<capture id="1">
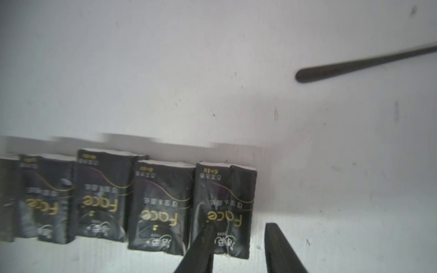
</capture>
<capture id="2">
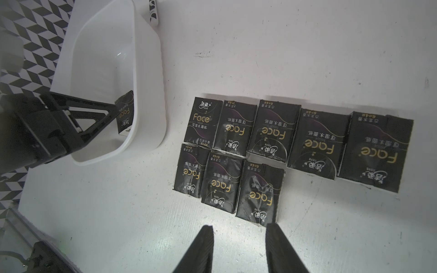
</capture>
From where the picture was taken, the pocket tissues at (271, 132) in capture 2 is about 16.8 centimetres away.
